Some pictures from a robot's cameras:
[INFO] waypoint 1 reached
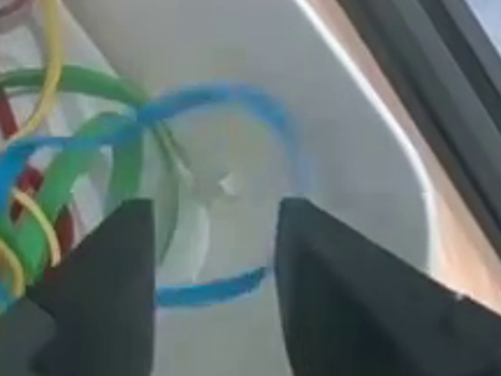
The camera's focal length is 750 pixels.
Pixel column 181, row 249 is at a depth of 185 millimetres.
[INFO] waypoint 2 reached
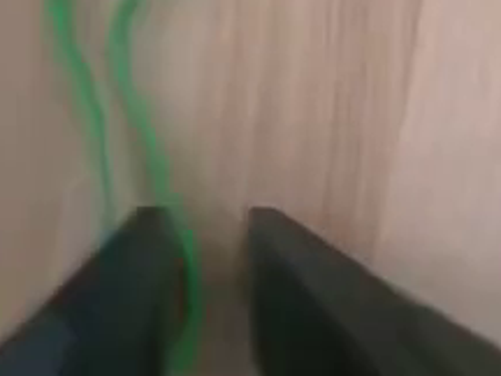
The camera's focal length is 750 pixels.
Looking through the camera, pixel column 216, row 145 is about 108 millimetres away.
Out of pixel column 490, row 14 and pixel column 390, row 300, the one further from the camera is pixel column 490, row 14.
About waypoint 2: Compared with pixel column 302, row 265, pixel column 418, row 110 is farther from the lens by 22 millimetres.
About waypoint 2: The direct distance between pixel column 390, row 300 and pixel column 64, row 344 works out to 33 millimetres.
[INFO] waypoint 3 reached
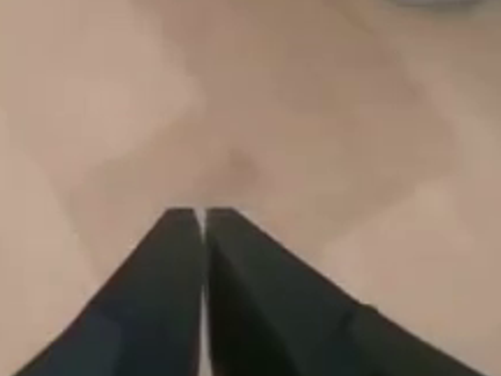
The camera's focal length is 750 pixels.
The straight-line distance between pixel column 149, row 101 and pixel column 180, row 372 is 145 millimetres.
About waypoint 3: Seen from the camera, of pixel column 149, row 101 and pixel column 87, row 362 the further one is pixel column 149, row 101.
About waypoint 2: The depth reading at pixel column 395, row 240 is 108 millimetres.
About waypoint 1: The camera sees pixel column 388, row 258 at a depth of 90 millimetres.
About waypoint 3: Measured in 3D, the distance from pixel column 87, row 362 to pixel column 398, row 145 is 148 millimetres.
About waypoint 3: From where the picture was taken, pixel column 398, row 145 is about 199 millimetres away.
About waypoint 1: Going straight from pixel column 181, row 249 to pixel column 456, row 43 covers 102 millimetres.
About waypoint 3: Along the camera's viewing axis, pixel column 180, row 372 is 63 millimetres out.
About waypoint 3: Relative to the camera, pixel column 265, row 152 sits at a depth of 198 millimetres.
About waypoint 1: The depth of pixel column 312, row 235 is 97 millimetres.
